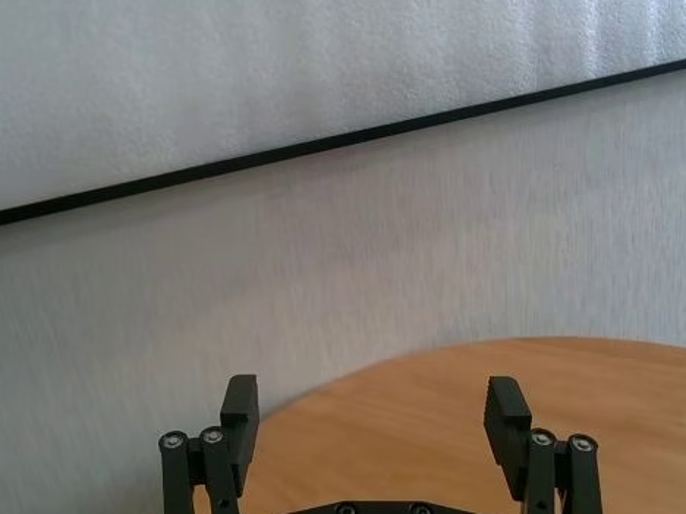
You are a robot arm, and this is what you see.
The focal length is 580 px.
the point at (123, 505) camera depth - 54.0 centimeters
depth of the point at (41, 155) - 41.2 centimeters
farther target (the point at (587, 211), the point at (169, 217)) - the point at (587, 211)
straight-line distance the point at (122, 341) to the point at (406, 425) - 26.0 centimeters
viewer distance to the point at (122, 341) - 50.1 centimeters
